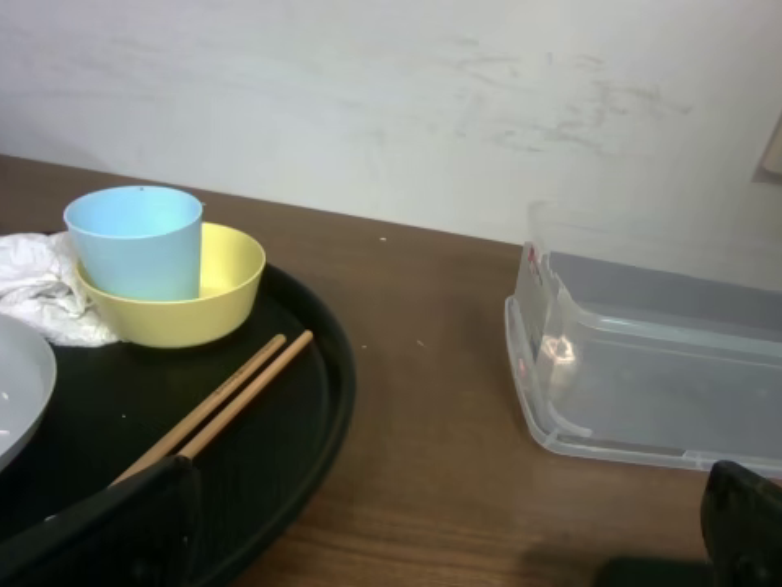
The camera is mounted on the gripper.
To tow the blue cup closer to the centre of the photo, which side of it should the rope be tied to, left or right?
right
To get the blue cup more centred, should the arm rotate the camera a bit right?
no
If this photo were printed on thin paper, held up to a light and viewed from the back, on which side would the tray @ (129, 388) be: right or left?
right
